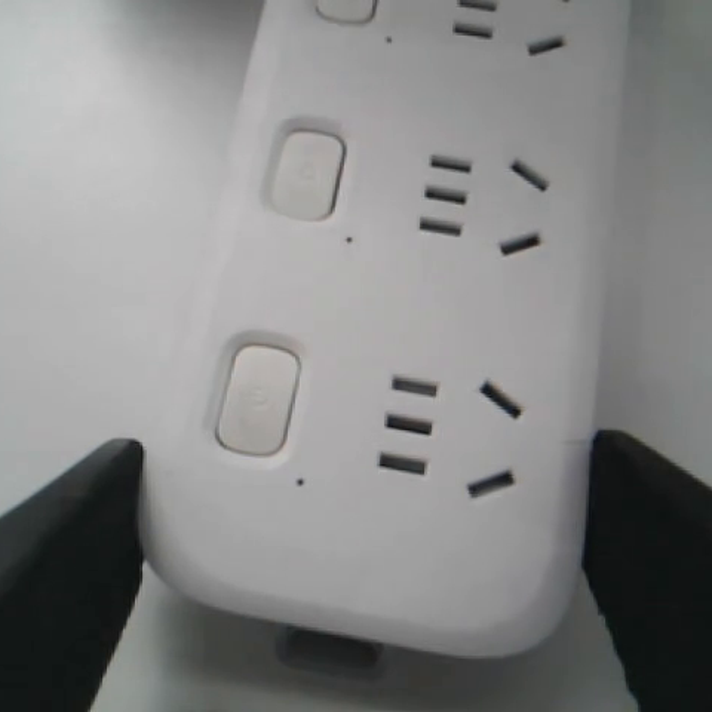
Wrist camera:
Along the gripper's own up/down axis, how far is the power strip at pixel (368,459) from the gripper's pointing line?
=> up 13 millimeters
